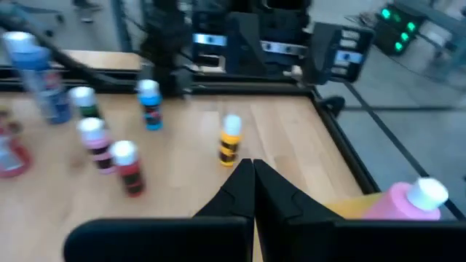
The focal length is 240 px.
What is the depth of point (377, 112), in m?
2.089
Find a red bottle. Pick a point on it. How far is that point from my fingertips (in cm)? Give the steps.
Where the fingertips would meet: pixel (254, 169), depth ~ 10.9 cm
Red bottle: pixel (124, 149), depth ~ 30.6 cm
Forward = object depth - fingertip depth = 30.6 - 10.9 = 19.7 cm
Right of the fingertips ~ -15.1 cm
Down from the fingertips ~ 0.8 cm
Distance = sqrt(forward**2 + right**2 + down**2) = sqrt(19.7**2 + (-15.1)**2 + 0.8**2) = 24.8 cm
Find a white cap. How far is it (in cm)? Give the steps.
Pixel: (427, 193)
Opposite edges: (415, 206), (440, 182)
Apparent span = sqrt((440 - 415)**2 + (206 - 182)**2) = 35 px
Real span ~ 3.4 cm
Distance = focal length * real span / apparent span = 240 * 3.4 / 35 = 23.3 cm
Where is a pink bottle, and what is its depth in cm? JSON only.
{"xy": [410, 202], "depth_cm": 24.7}
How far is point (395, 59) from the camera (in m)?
2.933
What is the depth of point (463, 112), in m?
2.247
